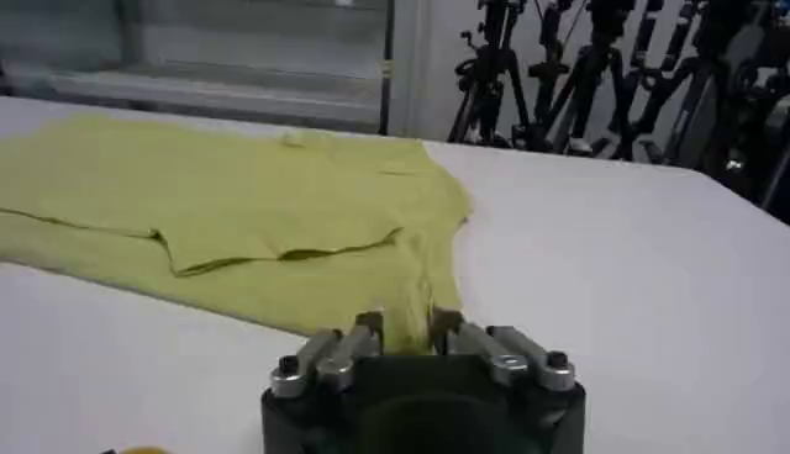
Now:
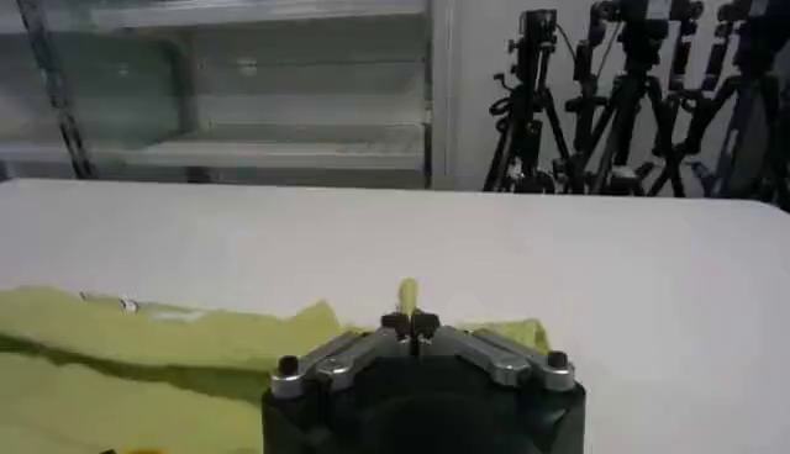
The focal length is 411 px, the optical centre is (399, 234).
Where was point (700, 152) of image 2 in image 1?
[653, 131]
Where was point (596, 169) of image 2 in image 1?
[554, 139]
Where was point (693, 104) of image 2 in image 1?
[652, 82]
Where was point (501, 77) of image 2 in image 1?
[468, 35]
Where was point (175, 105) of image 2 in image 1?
[118, 33]
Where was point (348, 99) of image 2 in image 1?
[310, 45]
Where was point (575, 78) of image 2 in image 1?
[541, 42]
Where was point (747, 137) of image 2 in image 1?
[696, 119]
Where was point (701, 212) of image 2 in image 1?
[639, 177]
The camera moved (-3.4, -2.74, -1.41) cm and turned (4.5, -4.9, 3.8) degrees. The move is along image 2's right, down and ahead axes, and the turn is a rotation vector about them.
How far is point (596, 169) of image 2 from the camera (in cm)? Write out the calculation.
Match in image 1: (554, 139)
Lens distortion: small
With the camera's turn undone = (554, 139) rotated by (-4.5, 4.9, -3.8) degrees = (587, 158)
Disparity in y = 158 - 169 = -11 px
Pixels from centre = 158 - 234 = -76 px
Depth = (focal length × move down - pixels from centre × move ahead) / disparity = (411 × (-2.74) - (-76) × (-1.41)) / (-11) = (-1126.14 - 107.16) / (-11) = -1233.3 / (-11) = 112.1 cm
